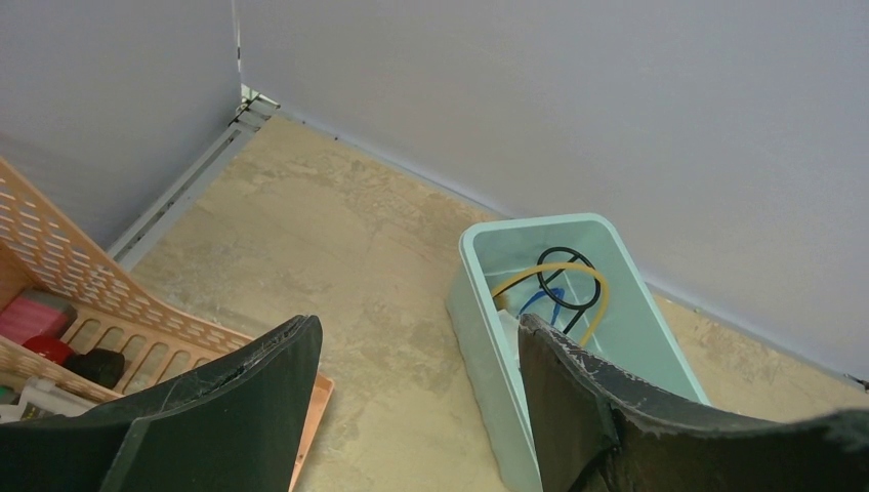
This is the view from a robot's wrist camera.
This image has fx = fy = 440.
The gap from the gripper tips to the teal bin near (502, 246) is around 383 millimeters.
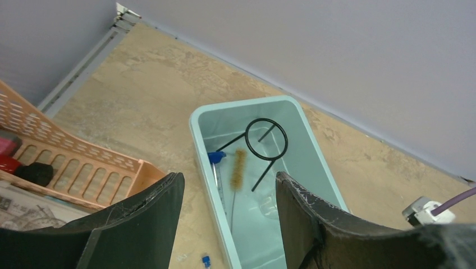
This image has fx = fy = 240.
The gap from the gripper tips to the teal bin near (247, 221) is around 363 millimeters.
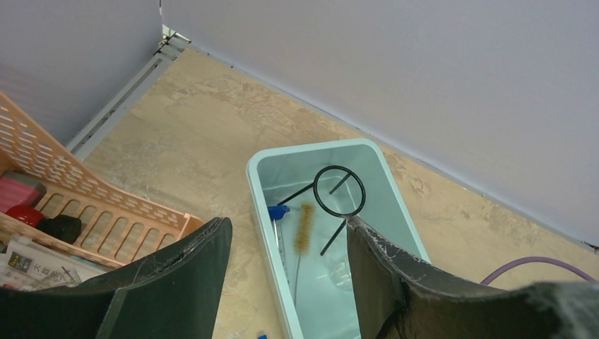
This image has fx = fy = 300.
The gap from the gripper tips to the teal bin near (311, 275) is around 380 millimeters.
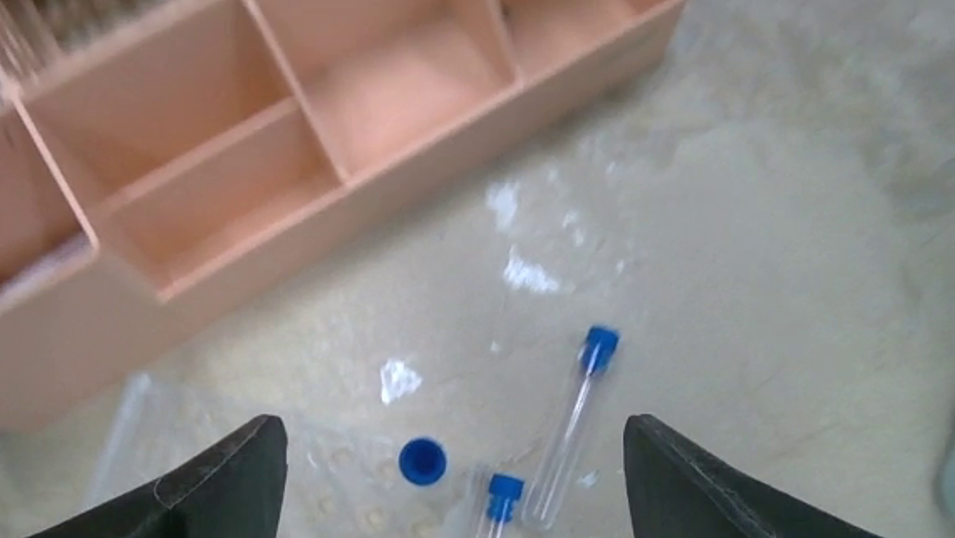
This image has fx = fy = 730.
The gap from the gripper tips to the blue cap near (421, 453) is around 56 millimeters.
